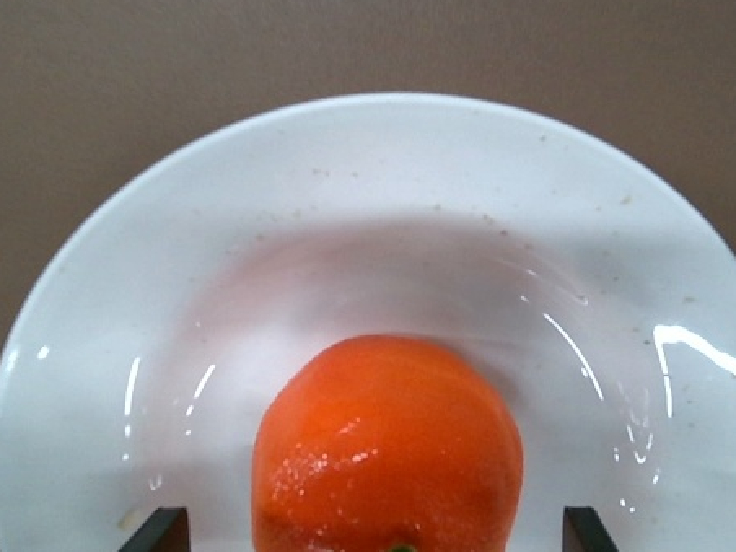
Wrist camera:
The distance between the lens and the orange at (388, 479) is 14.5 cm.
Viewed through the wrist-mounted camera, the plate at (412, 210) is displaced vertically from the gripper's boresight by 8.1 cm up.
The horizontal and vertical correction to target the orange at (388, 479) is 0.4 cm right and 1.8 cm up.
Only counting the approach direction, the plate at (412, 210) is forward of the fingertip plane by 1.1 cm.
